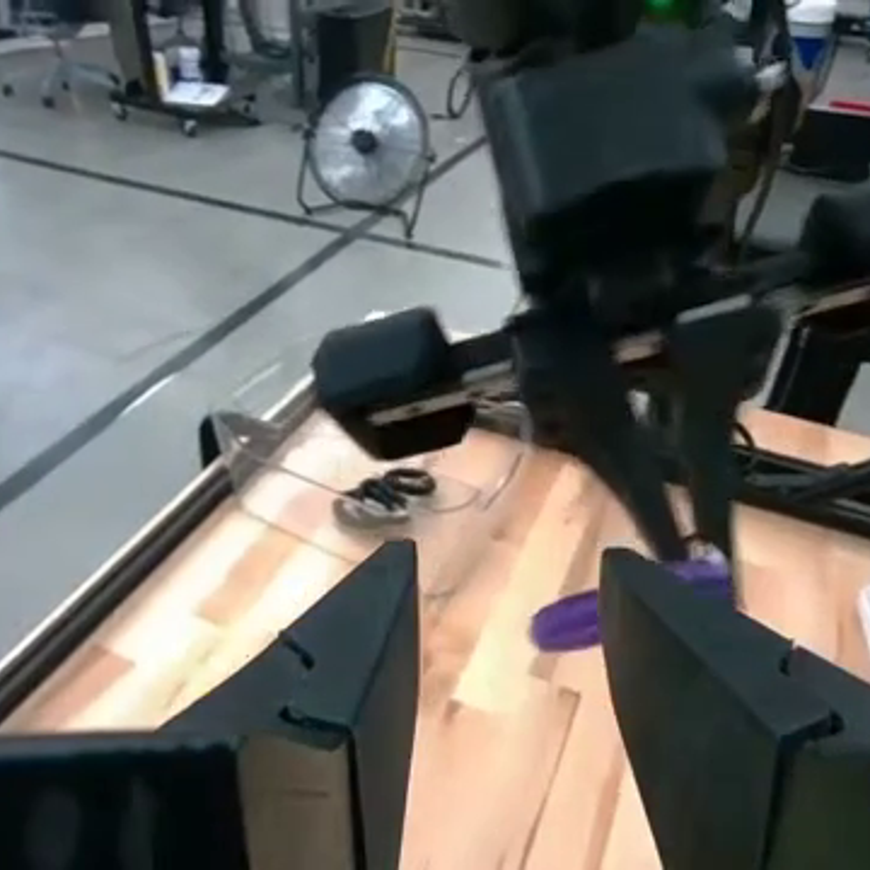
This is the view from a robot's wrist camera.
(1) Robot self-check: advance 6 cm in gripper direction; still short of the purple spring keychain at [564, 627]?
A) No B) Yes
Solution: B
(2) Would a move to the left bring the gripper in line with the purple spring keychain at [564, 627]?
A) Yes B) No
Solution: B
